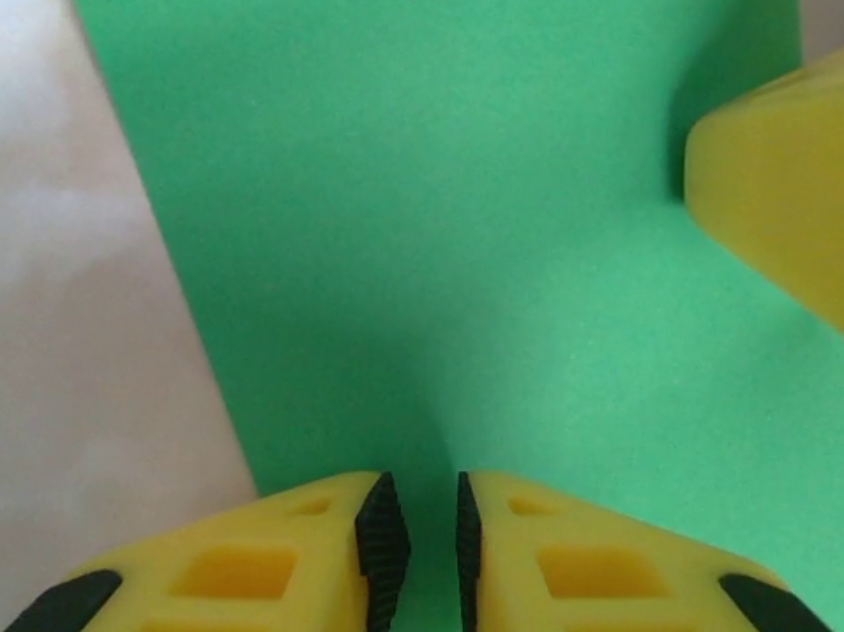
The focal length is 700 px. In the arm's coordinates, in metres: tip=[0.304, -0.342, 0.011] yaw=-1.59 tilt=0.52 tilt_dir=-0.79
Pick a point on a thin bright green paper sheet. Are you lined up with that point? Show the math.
Thin bright green paper sheet: at (414, 57)
Where the gripper would land: (418, 503)
Gap right in the image ~ -0.002 m
Gap up in the image ~ 0.058 m
Image right, in the arm's axes = (cos(yaw), sin(yaw)) = (cos(-1.59), sin(-1.59)) = (-0.019, -1.000)
Image up, in the arm's axes = (-sin(yaw), cos(yaw)) = (1.000, -0.019)
Move = gap right * image right + gap up * image up = -0.002 * (-0.019, -1.000) + 0.058 * (1.000, -0.019) = (0.058, 0.001) m
New position = tip + move = (0.304, -0.342) + (0.058, 0.001) = (0.362, -0.341) m
Length of the move = sqrt(0.058**2 + 0.001**2) = 0.058 m
Lined up (within 0.02 m)? 0.058 >= 0.02, so no
